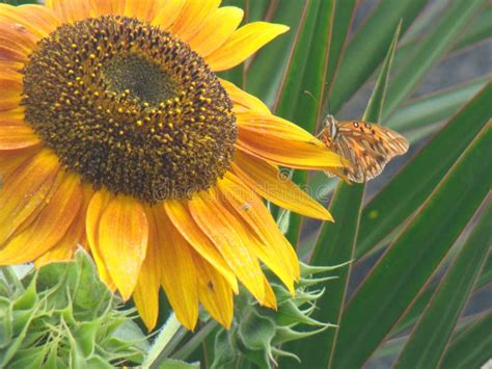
Tip to tip, the butterfly measures about 4.5 cm.
The dark brown disc florets is roughly 10.3 cm across.
Comparing the butterfly and the yellow petal located at (178, 270), the smaller distance from the camera belongs to the yellow petal.
